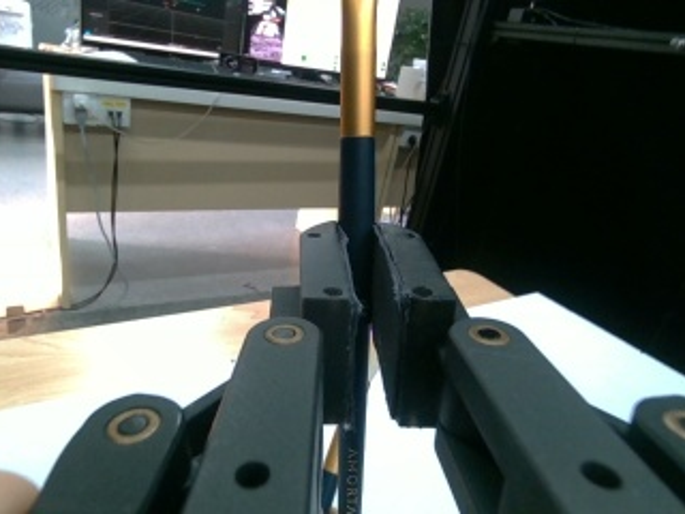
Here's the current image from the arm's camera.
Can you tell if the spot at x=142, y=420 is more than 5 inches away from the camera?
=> no
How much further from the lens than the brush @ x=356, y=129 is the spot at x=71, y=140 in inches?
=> ~44.4 inches
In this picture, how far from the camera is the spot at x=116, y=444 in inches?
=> ~2.1 inches
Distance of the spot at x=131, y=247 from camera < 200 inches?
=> yes
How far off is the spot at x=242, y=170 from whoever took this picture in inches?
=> ~60.8 inches
